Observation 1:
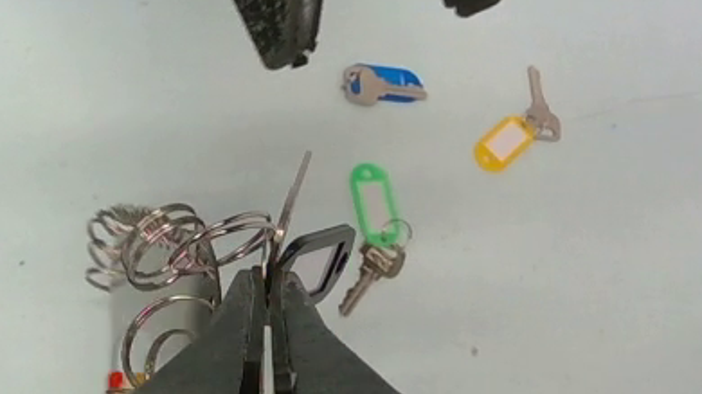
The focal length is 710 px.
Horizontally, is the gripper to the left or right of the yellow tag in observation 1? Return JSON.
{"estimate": "left"}
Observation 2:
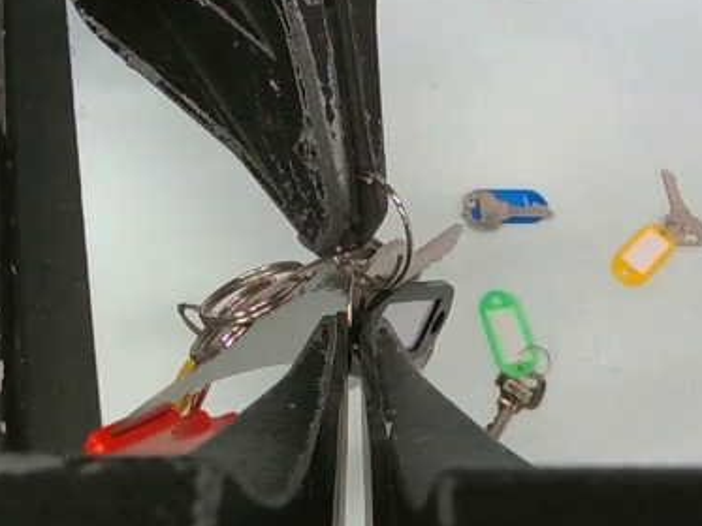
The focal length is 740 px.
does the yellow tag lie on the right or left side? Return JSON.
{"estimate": "right"}
